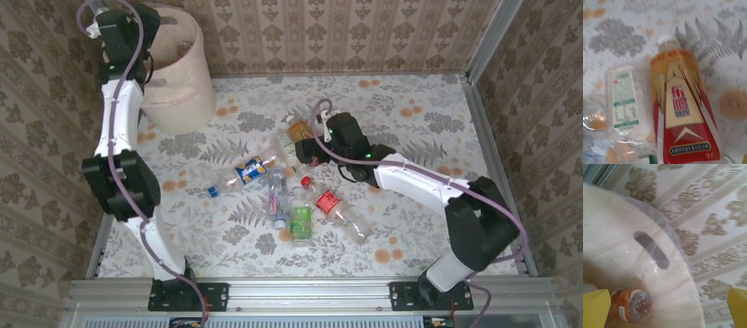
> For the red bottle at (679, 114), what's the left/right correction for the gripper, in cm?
right: 2.8
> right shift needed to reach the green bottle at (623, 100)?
Nope
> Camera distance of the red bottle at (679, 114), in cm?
18.1
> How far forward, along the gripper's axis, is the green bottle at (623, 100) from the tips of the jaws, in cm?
11.7
